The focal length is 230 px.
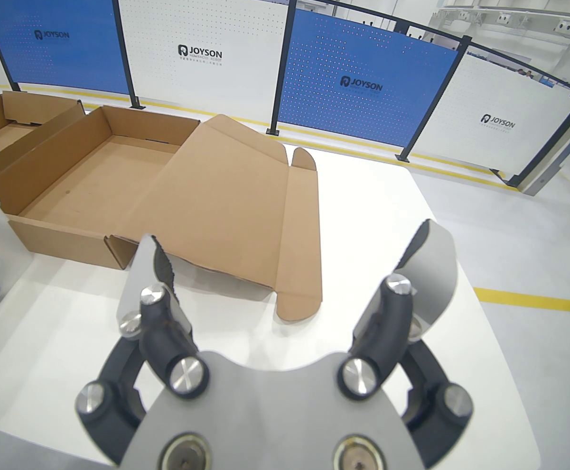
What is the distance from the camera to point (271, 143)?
1.664 ft

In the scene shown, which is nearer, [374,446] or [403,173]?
[374,446]

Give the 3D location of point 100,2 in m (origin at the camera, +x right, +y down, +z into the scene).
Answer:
(-1.581, -1.996, 1.592)

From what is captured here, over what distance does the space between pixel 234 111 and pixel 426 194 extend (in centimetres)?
206.5

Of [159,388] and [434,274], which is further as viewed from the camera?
[159,388]

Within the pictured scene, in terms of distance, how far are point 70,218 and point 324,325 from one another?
1.311 ft

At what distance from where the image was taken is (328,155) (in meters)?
0.579

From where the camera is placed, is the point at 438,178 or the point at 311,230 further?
the point at 438,178

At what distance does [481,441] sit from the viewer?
23.6 centimetres

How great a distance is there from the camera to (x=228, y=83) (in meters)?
2.097

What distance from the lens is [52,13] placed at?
63.56 inches

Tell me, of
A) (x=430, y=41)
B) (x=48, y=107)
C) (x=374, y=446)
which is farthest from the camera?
(x=430, y=41)

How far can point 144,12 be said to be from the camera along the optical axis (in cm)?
167.1

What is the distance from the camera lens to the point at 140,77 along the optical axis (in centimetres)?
206.9

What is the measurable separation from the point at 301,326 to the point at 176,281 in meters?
0.169

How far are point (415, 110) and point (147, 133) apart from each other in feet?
8.194

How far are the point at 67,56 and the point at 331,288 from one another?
330.1 centimetres

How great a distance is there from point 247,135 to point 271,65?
199.4 centimetres

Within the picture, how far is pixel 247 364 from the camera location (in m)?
0.248

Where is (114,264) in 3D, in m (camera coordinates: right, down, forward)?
(-0.216, 0.039, 0.277)

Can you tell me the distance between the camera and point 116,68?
2000 mm

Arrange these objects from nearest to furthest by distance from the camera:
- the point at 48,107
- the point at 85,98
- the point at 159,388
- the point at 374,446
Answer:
the point at 374,446 < the point at 159,388 < the point at 48,107 < the point at 85,98

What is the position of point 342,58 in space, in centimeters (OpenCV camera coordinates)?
(51.3, -154.2, 187.6)
